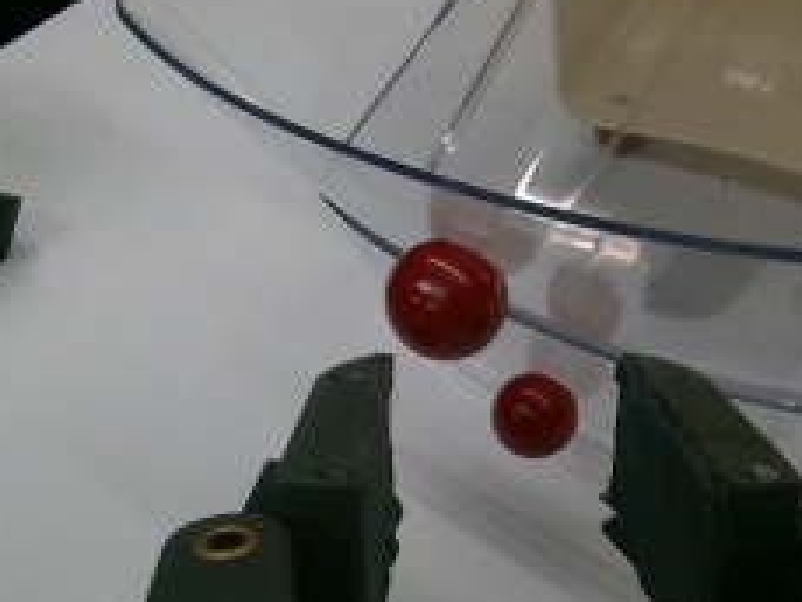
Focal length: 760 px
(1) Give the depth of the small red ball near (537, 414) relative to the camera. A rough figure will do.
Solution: Approximately 0.15 m.
